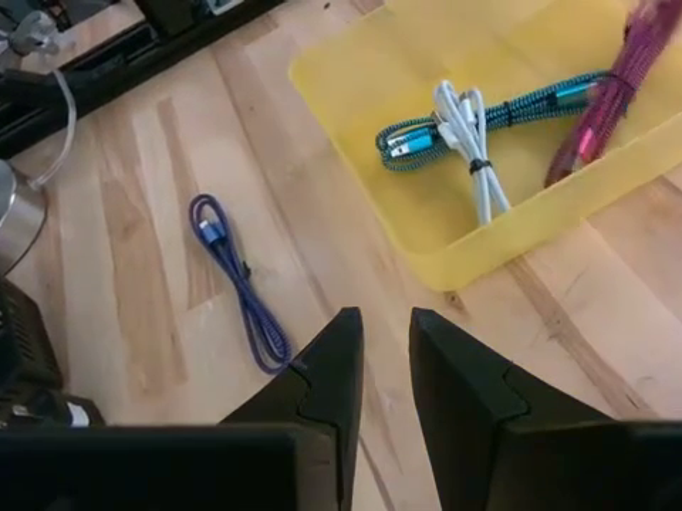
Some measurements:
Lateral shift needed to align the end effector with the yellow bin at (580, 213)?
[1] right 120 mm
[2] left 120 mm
[1] right 120 mm
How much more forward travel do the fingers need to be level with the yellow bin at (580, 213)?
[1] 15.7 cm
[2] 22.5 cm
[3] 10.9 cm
[1] 15.7 cm
